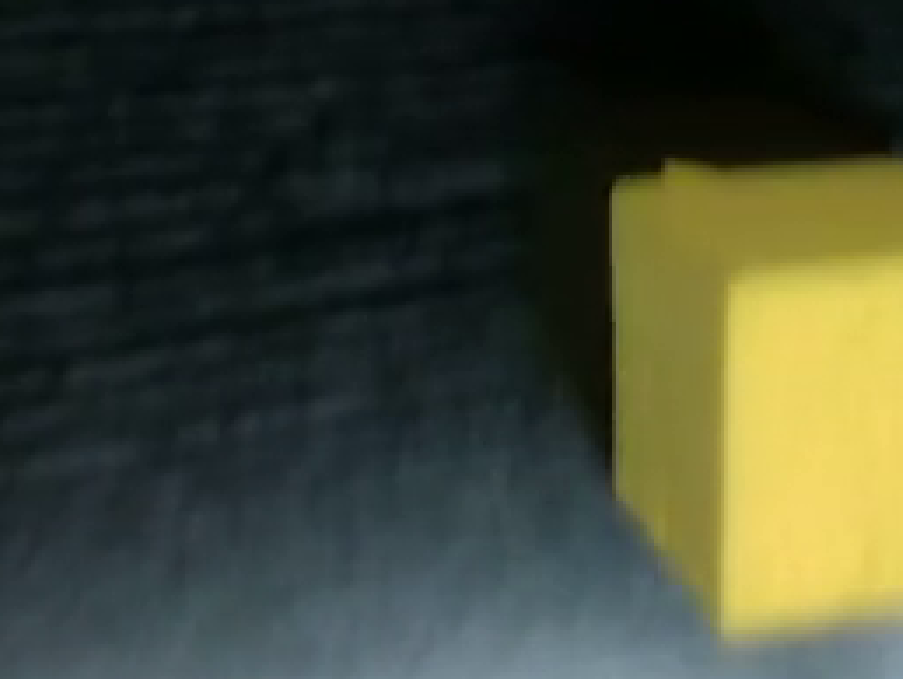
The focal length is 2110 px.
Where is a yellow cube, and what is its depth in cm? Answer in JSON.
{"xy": [834, 330], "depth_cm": 21.1}
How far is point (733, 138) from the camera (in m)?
0.248
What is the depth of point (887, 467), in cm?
21.4
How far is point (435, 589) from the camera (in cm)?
24.2
